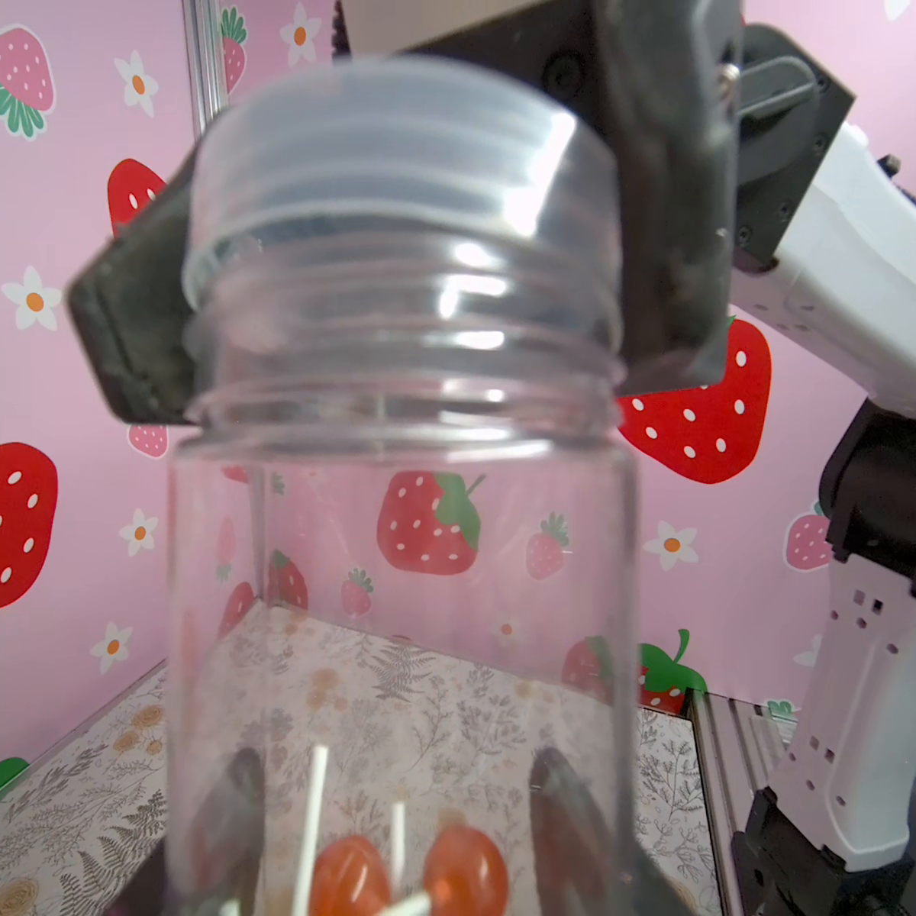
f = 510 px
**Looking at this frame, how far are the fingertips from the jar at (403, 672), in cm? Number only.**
5.4

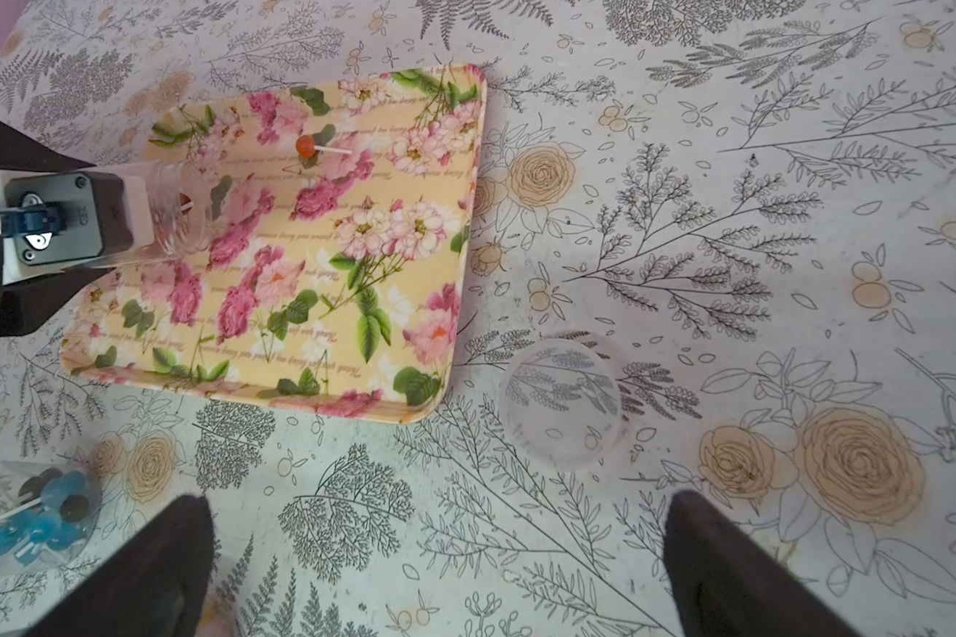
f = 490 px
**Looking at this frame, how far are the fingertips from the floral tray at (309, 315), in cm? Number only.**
22.0

